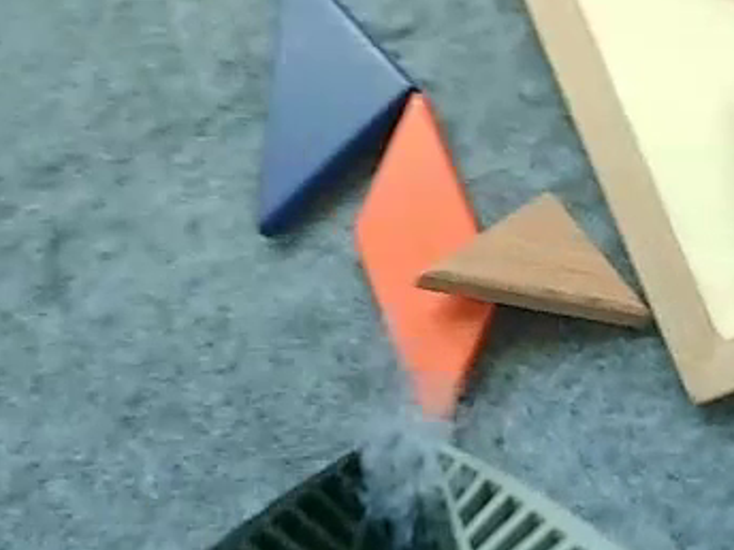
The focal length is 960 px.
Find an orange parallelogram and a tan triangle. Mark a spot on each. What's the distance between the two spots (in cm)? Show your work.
Orange parallelogram: at (425, 239), depth ≈ 19.9 cm
Tan triangle: at (538, 267), depth ≈ 18.8 cm
Gap across the image ≈ 2.3 cm
Depth gap = 19.9 - 18.8 = 1.1 cm
Total distance = √(gap across the image² + depth gap²) = √(2.3² + 1.1²) = 2.5 cm
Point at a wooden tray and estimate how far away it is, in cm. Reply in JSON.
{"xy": [613, 154], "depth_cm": 19.4}
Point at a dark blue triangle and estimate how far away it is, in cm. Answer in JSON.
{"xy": [327, 90], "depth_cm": 20.9}
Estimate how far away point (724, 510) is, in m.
0.188
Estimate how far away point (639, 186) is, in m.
0.192
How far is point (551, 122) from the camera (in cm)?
20.6
